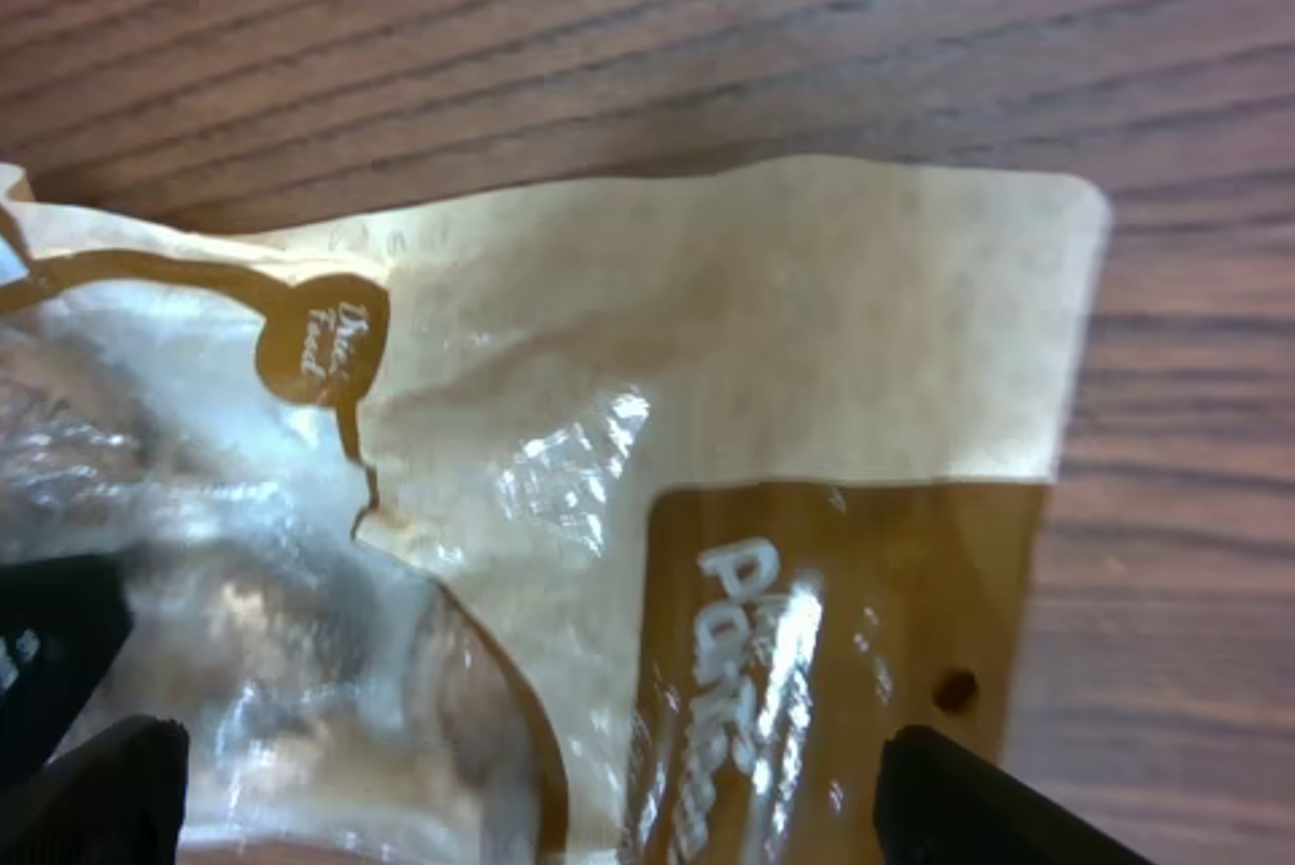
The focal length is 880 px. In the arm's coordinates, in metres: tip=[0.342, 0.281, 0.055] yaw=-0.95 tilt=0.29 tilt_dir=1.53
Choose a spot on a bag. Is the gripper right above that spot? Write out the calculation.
Bag: at (553, 467)
Going straight down, the gripper lands at: (611, 581)
Gap right in the picture ≈ -0.010 m
Gap up in the picture ≈ 0.018 m
Picture right, in the arm's axes = (cos(yaw), sin(yaw)) = (cos(-0.95), sin(-0.95)) = (0.582, -0.813)
Picture up, in the arm's axes = (-sin(yaw), cos(yaw)) = (0.813, 0.582)
Move = gap right * picture right + gap up * picture up = -0.010 * (0.582, -0.813) + 0.018 * (0.813, 0.582) = (0.009, 0.019) m
New position = tip + move = (0.342, 0.281) + (0.009, 0.019) = (0.351, 0.300) m
Length of the move = sqrt(0.009^2 + 0.019^2) = 0.021 m
Lined up (within 0.02 m)? 0.021 >= 0.02, so no
